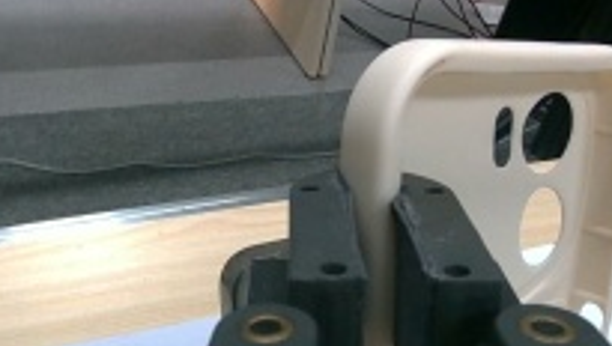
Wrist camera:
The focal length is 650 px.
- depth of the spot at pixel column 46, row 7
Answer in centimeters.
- about 197.6 cm
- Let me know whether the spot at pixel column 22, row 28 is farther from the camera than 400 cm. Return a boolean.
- false
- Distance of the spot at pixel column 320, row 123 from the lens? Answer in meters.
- about 1.686 m
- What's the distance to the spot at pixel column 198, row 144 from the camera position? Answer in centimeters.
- about 154.6 cm
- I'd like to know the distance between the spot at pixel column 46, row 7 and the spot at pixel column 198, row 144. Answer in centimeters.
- about 81.1 cm
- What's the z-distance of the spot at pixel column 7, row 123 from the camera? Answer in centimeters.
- about 151.3 cm
